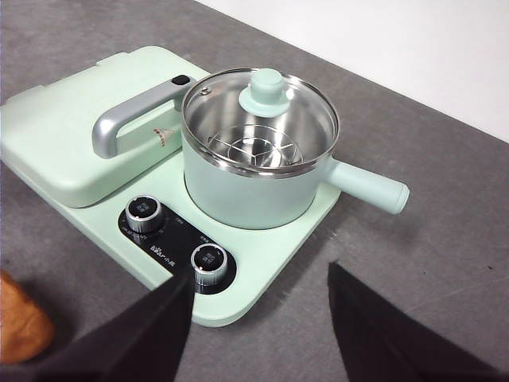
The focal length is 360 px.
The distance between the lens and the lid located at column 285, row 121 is 40.2 centimeters.
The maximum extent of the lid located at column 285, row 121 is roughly 15.0 centimeters.
